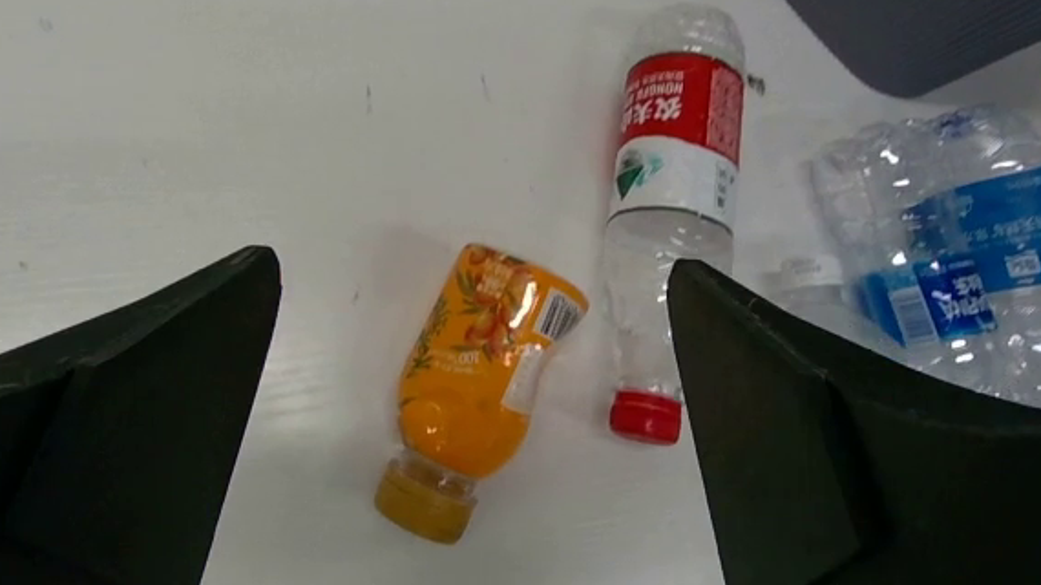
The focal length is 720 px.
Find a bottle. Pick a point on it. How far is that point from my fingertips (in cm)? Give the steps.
Where the fingertips would meet: at (469, 268), depth ≈ 14.9 cm
Bottle: at (671, 212), depth ≈ 33.5 cm
Ahead = object depth − fingertip depth = 33.5 − 14.9 = 18.6 cm
Right of the fingertips ≈ 8.6 cm
Down from the fingertips ≈ -0.5 cm
Distance = √(ahead² + right² + down²) = √(18.6² + 8.6² + (-0.5)²) = 20.5 cm
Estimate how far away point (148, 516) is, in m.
0.097
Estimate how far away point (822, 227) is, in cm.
43.2
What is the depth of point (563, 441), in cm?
34.1
